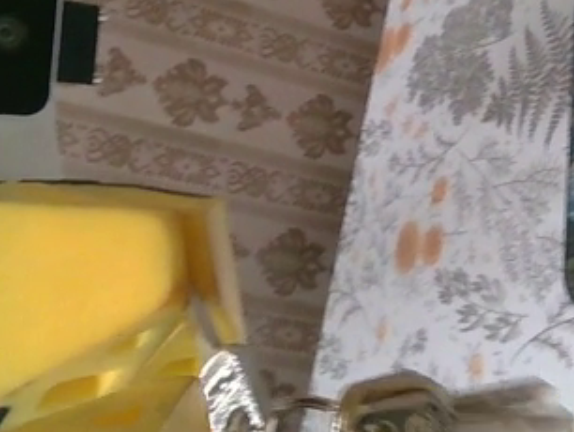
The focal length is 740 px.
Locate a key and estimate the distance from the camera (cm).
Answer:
[226,406], 10.9 cm

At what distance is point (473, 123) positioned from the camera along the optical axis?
487 millimetres

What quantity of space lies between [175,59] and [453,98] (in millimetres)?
312

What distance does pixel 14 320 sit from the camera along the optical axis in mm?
120

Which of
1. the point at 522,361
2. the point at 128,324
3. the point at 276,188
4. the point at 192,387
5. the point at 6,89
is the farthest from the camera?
the point at 276,188

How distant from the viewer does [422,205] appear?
539mm

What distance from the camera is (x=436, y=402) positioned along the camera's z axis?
0.141m

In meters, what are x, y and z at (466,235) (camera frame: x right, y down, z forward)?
(0.116, 0.013, 0.469)

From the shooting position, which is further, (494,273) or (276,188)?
(276,188)

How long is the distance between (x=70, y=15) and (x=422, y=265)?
1.210ft

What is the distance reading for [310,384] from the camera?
0.691 metres

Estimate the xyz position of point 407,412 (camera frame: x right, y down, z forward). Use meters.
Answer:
(0.023, 0.036, 0.140)

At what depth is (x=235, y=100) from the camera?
2.427ft

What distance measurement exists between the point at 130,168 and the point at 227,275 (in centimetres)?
60.2

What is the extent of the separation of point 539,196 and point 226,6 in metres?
0.440

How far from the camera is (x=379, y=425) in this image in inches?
5.55

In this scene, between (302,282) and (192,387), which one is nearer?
(192,387)

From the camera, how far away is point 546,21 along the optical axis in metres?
0.421
